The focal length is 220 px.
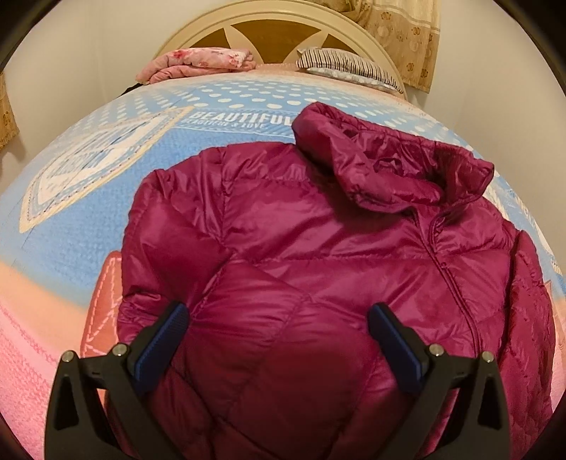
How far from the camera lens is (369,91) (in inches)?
27.08

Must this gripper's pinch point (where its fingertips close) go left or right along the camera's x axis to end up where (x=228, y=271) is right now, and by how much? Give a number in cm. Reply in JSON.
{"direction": "left", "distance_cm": 2.5}

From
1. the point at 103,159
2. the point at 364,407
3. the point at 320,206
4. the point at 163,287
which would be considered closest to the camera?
the point at 364,407

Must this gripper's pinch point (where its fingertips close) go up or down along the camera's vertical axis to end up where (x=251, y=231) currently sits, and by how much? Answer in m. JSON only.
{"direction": "up", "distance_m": 0.041}

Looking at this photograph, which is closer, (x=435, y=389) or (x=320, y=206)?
(x=435, y=389)

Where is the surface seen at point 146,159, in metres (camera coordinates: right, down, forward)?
(-0.142, -0.090, 0.194)

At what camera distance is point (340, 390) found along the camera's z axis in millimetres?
74

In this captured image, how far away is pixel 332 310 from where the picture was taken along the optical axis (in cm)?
10.3

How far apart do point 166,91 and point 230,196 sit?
57.4 cm

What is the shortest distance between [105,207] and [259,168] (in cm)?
14.0

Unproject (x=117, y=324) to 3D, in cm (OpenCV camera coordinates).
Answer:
(-8.2, 4.3, 8.4)

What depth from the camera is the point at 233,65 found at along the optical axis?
64.4 cm

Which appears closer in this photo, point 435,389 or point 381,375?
point 435,389

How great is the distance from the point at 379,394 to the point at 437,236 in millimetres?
140

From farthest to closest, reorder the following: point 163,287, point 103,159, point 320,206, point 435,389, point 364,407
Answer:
point 103,159
point 320,206
point 163,287
point 364,407
point 435,389

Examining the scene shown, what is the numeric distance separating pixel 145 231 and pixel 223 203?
56 mm

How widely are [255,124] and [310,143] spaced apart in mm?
148

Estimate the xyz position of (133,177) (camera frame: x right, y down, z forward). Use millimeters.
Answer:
(-141, -63, 173)

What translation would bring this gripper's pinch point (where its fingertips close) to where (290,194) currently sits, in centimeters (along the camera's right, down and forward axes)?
(0.9, -6.6, 1.4)

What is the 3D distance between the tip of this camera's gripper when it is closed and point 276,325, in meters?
0.039

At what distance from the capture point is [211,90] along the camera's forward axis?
16.13 inches

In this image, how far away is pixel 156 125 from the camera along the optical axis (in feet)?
0.859

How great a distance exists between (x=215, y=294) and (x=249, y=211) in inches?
2.19

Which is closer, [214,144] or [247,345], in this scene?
[247,345]

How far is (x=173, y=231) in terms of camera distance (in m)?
0.104

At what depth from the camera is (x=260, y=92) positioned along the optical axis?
406 millimetres

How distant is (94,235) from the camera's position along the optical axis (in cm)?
12.6
